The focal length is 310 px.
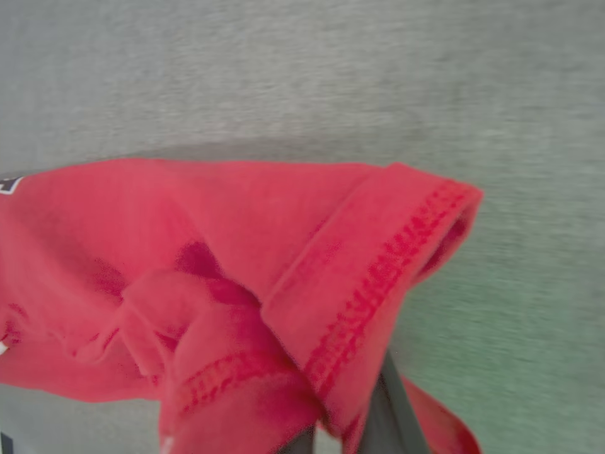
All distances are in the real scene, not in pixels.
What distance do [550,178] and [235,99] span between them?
0.400 feet

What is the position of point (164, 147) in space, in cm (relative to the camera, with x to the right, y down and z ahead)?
(-6.4, -3.7, 14.9)

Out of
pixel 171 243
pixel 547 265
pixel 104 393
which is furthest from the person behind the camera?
pixel 104 393

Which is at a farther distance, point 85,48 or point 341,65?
point 85,48

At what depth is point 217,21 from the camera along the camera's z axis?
137 mm

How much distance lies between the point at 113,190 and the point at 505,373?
17.0cm

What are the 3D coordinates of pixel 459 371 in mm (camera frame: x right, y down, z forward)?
(56, 52, 107)

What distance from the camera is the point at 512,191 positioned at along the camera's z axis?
0.097 metres

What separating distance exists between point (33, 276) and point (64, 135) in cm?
7.8

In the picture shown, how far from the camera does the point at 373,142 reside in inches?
4.46

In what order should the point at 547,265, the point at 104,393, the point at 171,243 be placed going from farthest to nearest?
1. the point at 104,393
2. the point at 171,243
3. the point at 547,265

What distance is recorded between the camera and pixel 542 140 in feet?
0.306

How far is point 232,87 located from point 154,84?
0.044 metres

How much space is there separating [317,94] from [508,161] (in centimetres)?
7.3

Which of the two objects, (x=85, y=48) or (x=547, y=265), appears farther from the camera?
(x=85, y=48)

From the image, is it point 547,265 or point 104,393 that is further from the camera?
point 104,393

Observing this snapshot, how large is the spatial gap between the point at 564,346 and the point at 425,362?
45 millimetres

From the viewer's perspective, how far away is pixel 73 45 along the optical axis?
0.570ft

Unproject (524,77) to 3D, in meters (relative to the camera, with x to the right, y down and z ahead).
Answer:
(0.072, -0.049, 0.094)

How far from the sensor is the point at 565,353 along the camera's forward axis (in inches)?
3.69

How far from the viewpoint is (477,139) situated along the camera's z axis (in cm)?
10.0

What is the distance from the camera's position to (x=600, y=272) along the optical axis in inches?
3.50

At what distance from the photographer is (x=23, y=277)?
15.9 centimetres
